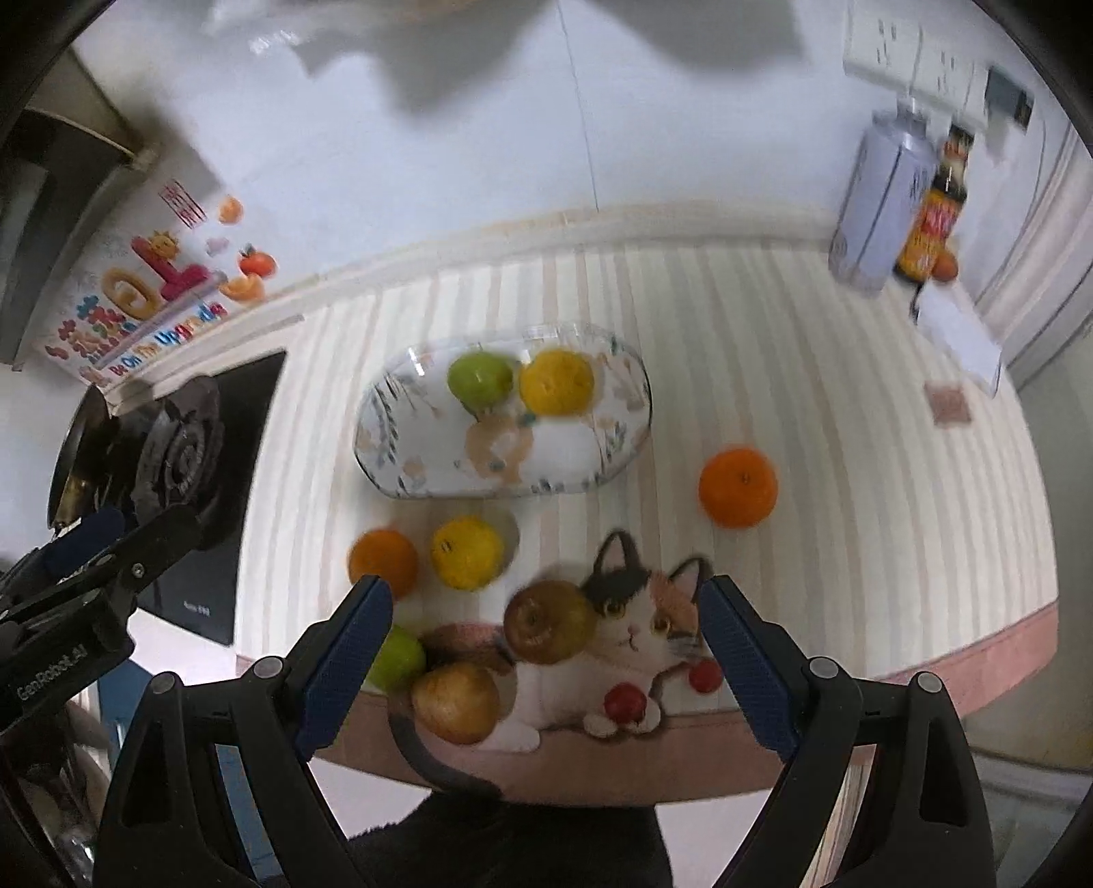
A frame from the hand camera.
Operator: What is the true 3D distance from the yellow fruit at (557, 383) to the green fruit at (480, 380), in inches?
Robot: 2.7 in
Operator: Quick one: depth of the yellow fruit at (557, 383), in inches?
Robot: 12.6 in
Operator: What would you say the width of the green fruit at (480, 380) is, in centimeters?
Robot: 5.7 cm
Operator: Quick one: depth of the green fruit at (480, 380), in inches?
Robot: 13.5 in
